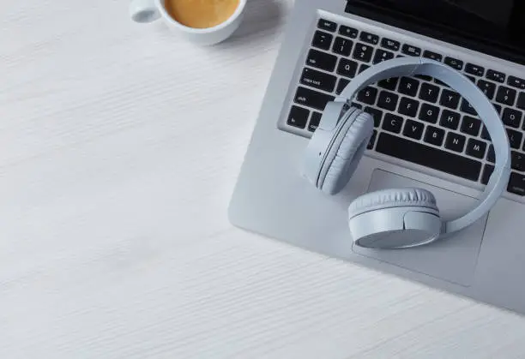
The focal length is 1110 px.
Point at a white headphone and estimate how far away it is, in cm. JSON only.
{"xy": [395, 204], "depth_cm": 87.8}
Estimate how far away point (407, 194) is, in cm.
87.8
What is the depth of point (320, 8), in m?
0.977
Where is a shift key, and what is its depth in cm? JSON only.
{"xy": [312, 98], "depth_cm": 95.5}
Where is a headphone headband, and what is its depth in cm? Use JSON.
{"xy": [477, 104], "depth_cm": 94.9}
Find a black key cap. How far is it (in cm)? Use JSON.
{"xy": [428, 156], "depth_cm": 95.0}
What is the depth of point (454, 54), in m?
0.975
